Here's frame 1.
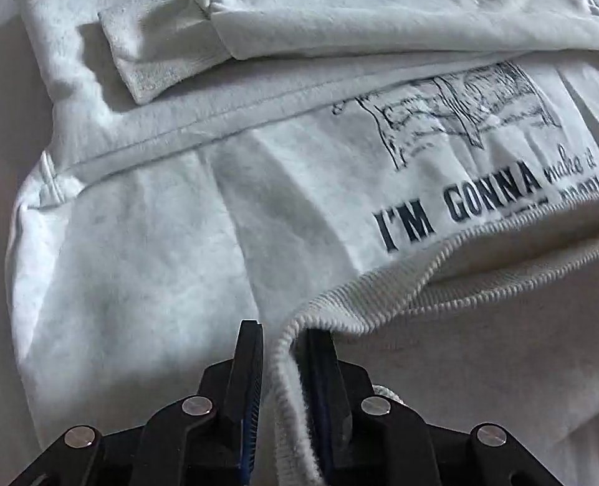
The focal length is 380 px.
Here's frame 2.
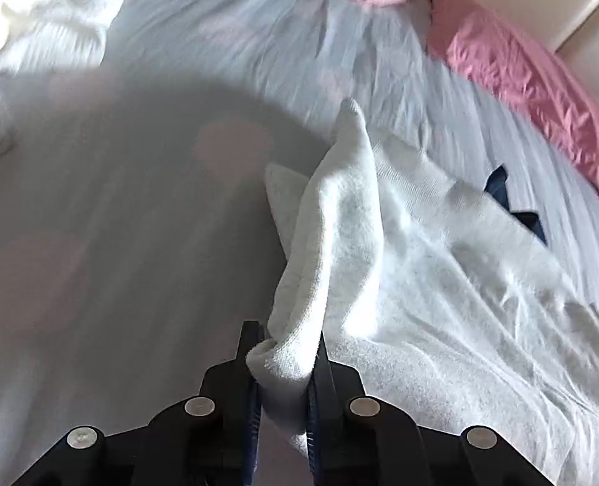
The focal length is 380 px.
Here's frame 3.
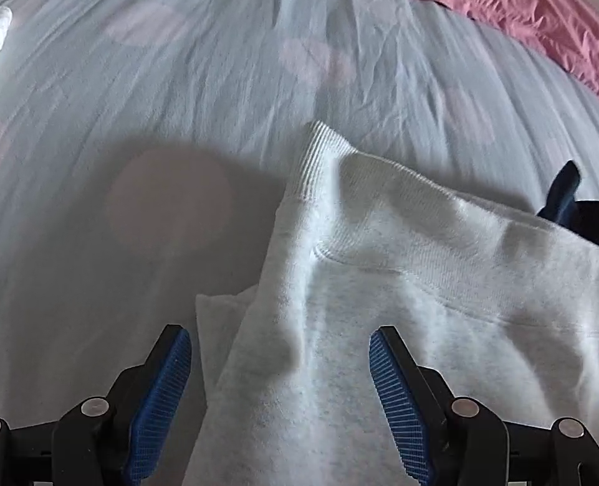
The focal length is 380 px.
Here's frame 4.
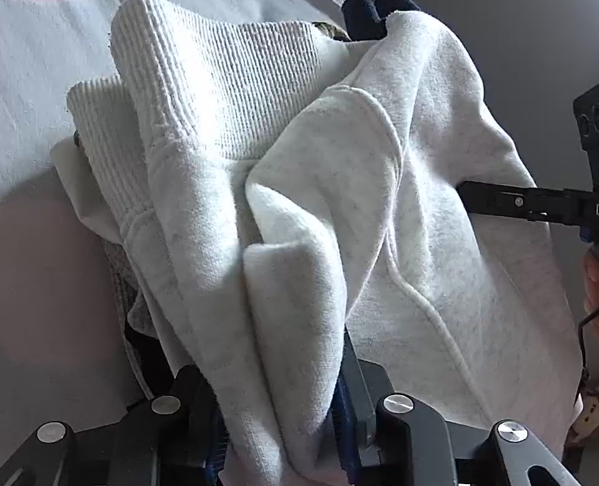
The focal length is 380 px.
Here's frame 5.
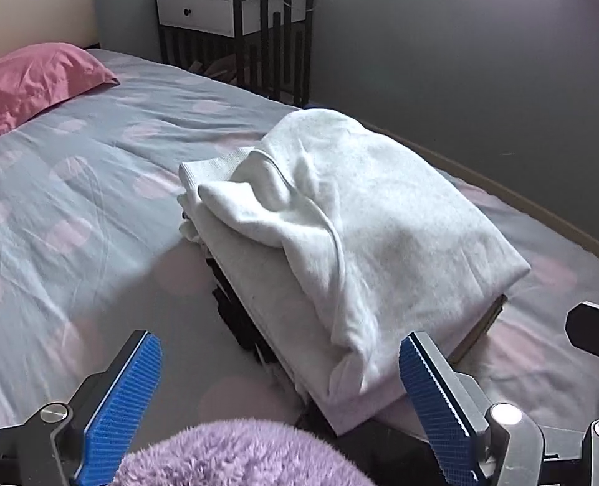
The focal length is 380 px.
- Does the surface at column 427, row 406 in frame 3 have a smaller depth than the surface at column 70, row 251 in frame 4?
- yes
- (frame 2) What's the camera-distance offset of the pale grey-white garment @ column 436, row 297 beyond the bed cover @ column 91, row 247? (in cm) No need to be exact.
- around 4 centimeters
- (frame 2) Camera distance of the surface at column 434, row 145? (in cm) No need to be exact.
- around 43 centimeters
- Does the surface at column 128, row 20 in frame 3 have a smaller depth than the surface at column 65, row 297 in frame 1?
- no
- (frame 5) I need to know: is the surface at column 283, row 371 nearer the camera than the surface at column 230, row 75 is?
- yes
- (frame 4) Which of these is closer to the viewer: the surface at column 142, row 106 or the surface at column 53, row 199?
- the surface at column 142, row 106
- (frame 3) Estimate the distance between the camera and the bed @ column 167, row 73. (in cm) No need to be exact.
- around 24 centimeters
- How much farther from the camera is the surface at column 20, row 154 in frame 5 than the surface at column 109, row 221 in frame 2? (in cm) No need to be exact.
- 37 centimeters
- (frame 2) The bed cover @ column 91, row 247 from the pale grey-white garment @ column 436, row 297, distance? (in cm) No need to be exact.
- around 24 centimeters
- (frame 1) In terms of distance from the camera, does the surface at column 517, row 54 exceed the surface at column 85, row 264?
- yes
